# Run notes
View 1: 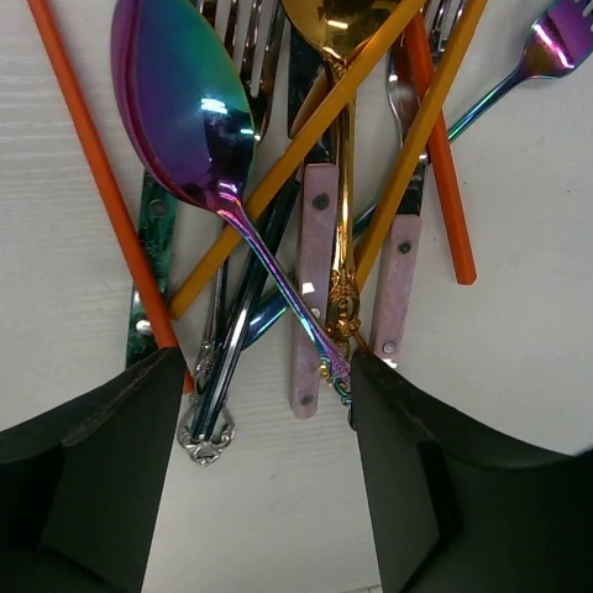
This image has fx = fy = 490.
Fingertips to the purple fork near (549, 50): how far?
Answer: 14.3 centimeters
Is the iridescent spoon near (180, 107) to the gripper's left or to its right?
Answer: left
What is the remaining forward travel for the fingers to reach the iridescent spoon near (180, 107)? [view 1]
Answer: 5.2 centimeters
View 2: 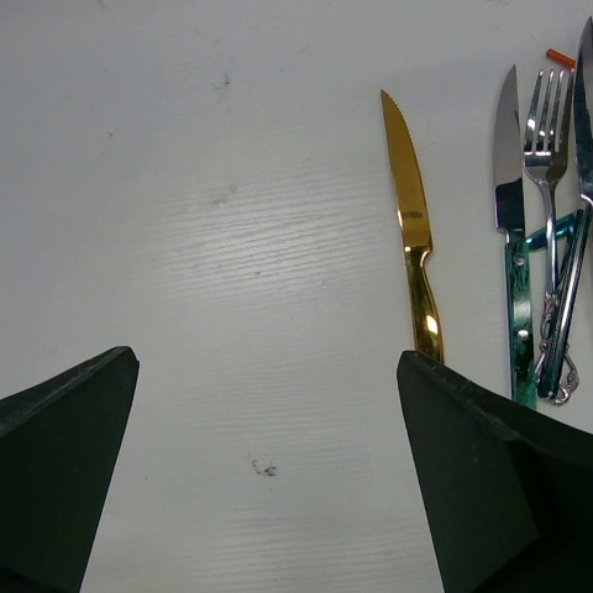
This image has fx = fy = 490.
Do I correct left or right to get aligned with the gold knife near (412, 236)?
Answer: right
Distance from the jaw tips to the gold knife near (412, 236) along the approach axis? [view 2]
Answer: 15.0 centimeters
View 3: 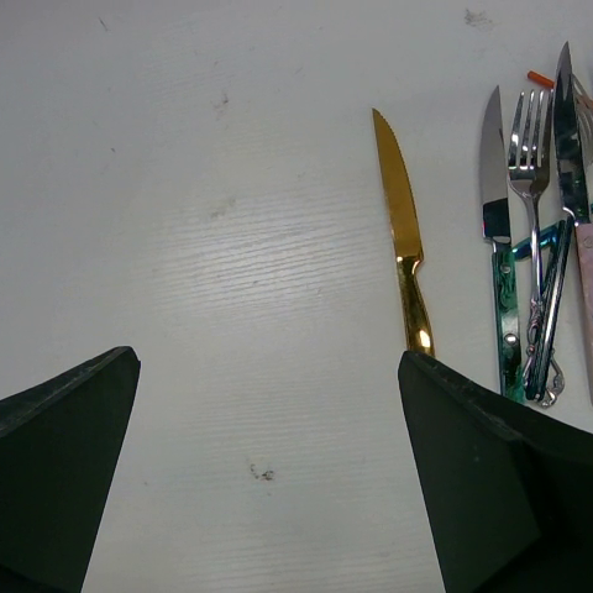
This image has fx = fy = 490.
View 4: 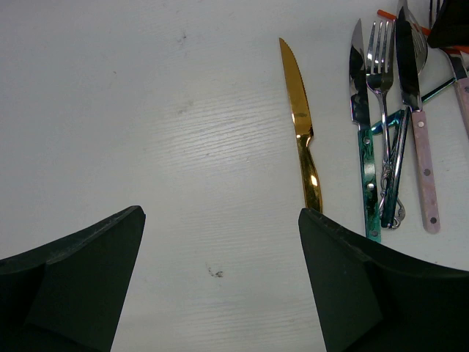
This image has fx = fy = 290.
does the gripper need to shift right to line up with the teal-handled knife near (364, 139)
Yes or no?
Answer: yes
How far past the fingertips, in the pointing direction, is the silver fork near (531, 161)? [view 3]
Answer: 19.7 centimeters
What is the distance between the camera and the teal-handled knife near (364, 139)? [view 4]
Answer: 28.6 centimeters
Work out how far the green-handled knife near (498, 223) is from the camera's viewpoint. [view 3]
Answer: 31.7 centimeters
